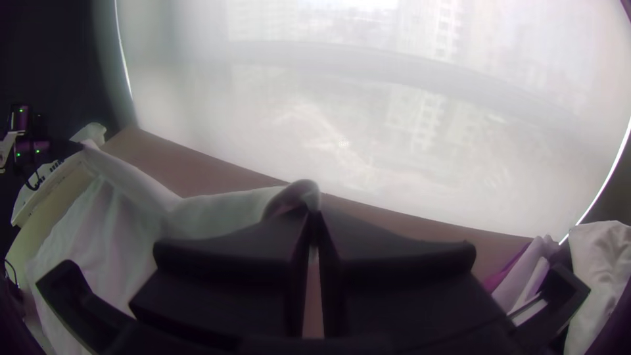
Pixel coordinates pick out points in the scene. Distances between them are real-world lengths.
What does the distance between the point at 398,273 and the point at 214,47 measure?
2.004ft

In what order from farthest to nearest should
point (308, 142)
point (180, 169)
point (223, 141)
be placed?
point (223, 141), point (308, 142), point (180, 169)

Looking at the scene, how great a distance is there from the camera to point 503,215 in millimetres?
410

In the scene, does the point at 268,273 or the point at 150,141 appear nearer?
the point at 268,273

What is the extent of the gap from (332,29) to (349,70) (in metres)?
0.086

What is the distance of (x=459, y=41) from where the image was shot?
29.7cm

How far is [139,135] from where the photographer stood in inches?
20.43

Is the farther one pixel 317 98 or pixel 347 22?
pixel 317 98

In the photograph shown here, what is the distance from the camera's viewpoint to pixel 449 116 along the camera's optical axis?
380 millimetres

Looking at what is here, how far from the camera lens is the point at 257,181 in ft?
1.265

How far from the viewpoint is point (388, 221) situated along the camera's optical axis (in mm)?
316

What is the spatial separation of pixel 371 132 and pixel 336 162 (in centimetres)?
11.9

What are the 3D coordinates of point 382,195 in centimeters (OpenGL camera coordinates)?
(16.4, -11.2, -53.7)

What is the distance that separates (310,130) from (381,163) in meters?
0.180

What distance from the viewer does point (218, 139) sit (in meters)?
0.685

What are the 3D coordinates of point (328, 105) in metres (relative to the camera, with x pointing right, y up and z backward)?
(0.026, 0.096, -0.476)

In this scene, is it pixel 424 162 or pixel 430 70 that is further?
pixel 424 162

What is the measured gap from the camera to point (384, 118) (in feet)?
1.440

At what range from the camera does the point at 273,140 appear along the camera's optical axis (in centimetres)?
59.2

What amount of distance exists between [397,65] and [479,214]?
41.8cm

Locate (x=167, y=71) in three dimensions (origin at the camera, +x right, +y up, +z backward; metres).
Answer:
(-0.505, 0.268, -0.615)

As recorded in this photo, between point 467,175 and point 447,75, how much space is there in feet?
0.745

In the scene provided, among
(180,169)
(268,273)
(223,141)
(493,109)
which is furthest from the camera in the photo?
(223,141)
